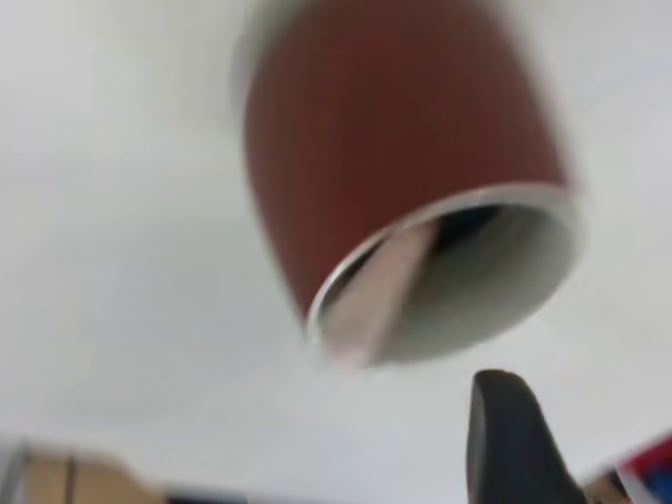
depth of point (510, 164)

8 in

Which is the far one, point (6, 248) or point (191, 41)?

Point (6, 248)

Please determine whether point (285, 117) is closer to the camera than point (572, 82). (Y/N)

Y

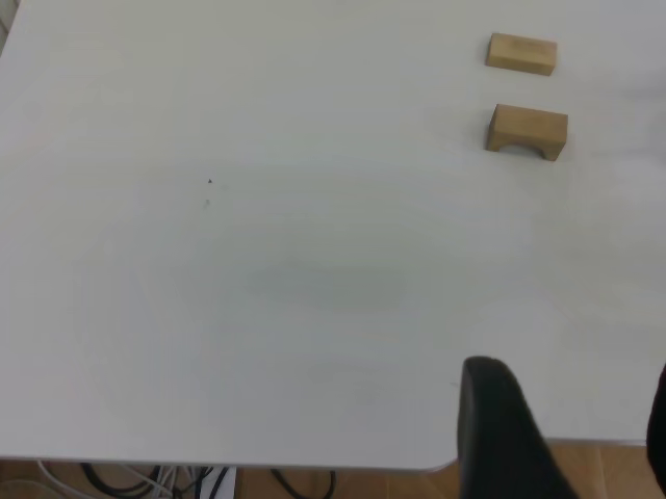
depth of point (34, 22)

25 in

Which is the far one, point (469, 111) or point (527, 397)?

Point (469, 111)

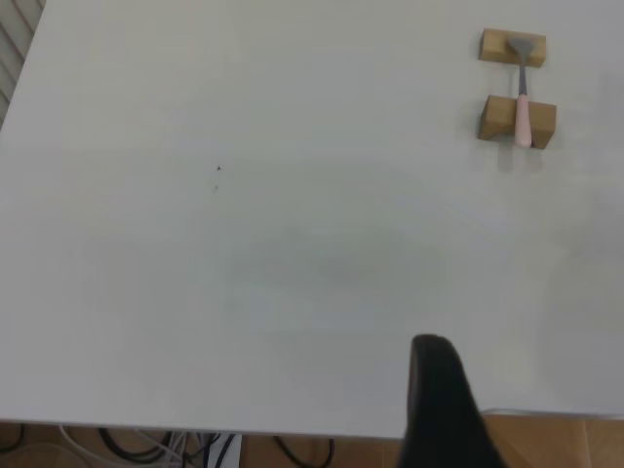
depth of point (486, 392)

19 in

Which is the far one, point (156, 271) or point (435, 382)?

Point (156, 271)

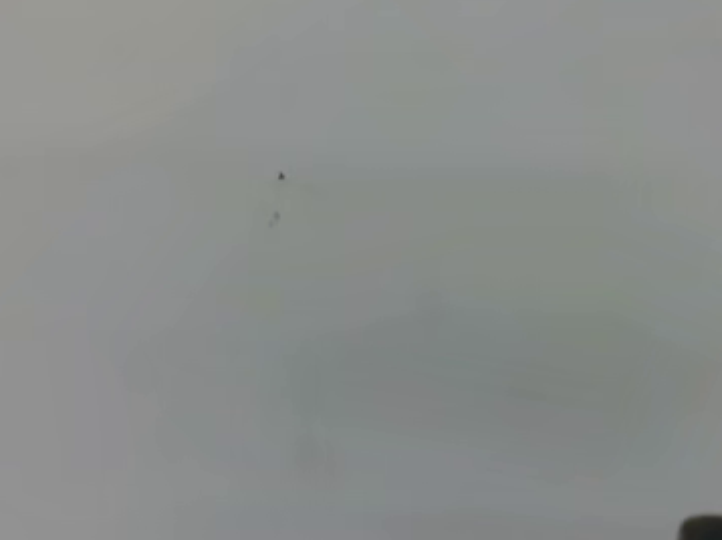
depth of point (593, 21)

24 in

